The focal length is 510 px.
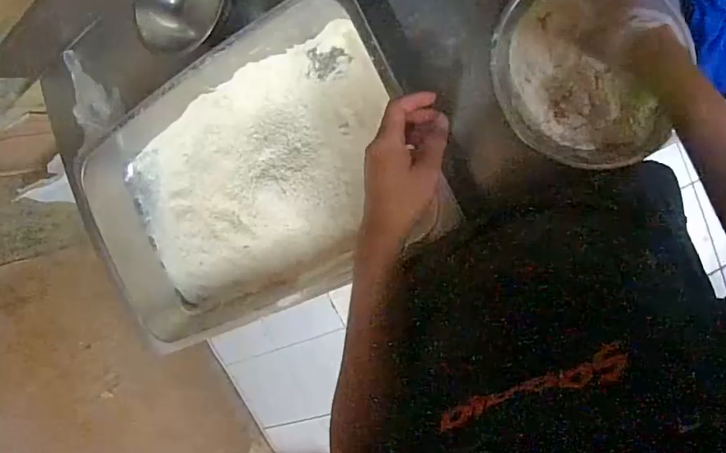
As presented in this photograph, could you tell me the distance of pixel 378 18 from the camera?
24.96 inches

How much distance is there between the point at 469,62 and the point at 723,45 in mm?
333

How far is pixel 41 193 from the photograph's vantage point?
1.21 metres

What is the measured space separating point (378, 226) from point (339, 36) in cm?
30.6

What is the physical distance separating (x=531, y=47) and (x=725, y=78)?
0.26 meters

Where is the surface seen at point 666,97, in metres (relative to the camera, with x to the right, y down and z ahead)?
(0.265, -0.110, 0.377)

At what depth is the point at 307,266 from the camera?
2.328 feet

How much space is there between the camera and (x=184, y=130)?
0.74 m

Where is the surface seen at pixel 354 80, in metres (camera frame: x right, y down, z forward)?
(-0.015, -0.190, 0.648)

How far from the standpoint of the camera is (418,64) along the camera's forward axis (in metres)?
0.63

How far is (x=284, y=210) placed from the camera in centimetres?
68.3

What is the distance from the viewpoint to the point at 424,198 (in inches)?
18.57

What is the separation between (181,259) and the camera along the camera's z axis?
2.673 ft

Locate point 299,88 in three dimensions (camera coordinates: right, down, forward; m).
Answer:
(-0.091, -0.185, 0.672)

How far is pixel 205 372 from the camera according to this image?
5.742ft
